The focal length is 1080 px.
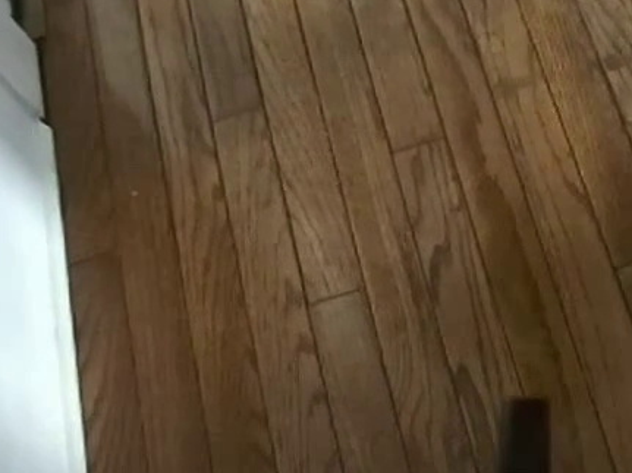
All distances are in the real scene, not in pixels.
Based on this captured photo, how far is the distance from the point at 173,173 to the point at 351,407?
0.36 m

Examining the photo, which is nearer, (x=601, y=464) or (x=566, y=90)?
(x=601, y=464)

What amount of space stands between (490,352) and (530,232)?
0.13 m

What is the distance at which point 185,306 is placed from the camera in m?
1.15

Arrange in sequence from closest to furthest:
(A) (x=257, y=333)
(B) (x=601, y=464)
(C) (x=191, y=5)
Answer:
1. (B) (x=601, y=464)
2. (A) (x=257, y=333)
3. (C) (x=191, y=5)

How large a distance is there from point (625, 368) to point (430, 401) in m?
0.19

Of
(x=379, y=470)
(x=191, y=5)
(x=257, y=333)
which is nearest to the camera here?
(x=379, y=470)

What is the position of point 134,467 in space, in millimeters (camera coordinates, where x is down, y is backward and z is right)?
(225, -1082, -171)

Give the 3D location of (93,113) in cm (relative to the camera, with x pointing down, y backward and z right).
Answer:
(-13.6, -131.7, -24.2)

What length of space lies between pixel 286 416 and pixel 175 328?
6.44 inches

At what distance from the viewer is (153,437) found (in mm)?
1091

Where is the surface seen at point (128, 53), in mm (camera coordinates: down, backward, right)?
(-209, -1343, -207)

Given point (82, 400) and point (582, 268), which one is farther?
point (82, 400)

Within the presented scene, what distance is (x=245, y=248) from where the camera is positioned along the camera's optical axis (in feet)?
3.81

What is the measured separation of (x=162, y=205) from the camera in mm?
1223

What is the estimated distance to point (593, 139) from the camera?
108.1cm

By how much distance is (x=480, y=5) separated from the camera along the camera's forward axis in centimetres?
121.4

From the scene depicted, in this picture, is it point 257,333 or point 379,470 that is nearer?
point 379,470

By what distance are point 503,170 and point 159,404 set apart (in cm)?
41.6

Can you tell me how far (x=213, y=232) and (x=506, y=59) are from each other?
1.190ft

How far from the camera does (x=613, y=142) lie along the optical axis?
3.514ft

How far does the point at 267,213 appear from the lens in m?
1.17

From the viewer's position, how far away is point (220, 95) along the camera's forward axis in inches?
50.03
